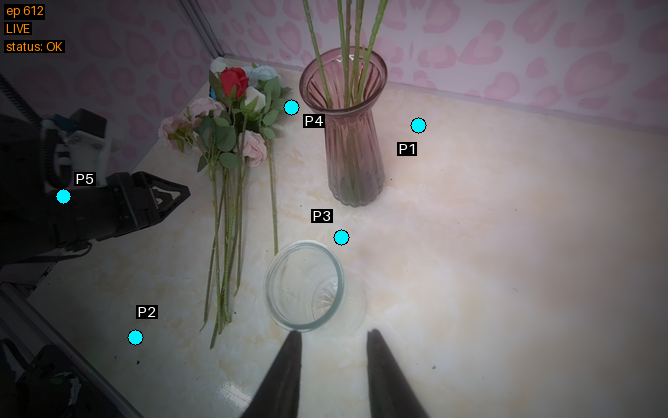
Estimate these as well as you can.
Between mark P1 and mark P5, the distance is 53.3cm.
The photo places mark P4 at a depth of 56.5cm.
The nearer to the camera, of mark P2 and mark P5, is mark P5.
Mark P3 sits 40.5cm from the camera.
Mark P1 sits 47.5cm from the camera.
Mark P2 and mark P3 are 38.5cm apart.
